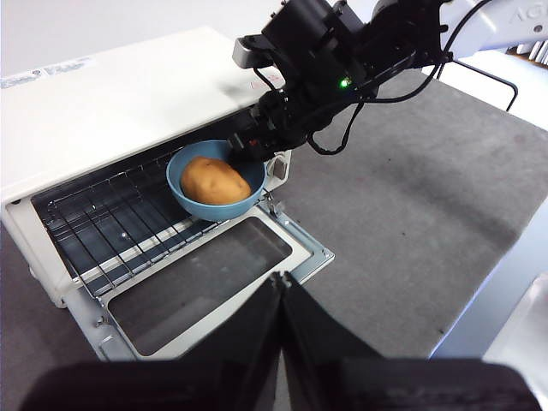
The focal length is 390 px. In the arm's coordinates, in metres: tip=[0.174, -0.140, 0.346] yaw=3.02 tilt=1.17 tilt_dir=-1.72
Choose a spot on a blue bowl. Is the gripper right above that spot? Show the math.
Blue bowl: at (214, 149)
Going straight down, the gripper lands: below the image
Offset right in the image ≈ -0.076 m
Offset up in the image ≈ 0.356 m
Image right, in the arm's axes = (cos(yaw), sin(yaw)) = (cos(3.02), sin(3.02)) = (-0.993, 0.121)
Image up, in the arm's axes = (-sin(yaw), cos(yaw)) = (-0.121, -0.993)
Move = offset right · image right + offset up · image up = -0.076 · (-0.993, 0.121) + 0.356 · (-0.121, -0.993) = (0.032, -0.363) m
Goal = tip + move = (0.174, -0.140) + (0.032, -0.363) = (0.206, -0.503) m
Distance to move = √(0.032² + (-0.363)²) = 0.364 m
Lined up (within 0.02 m)? 0.364 ≥ 0.02, so no
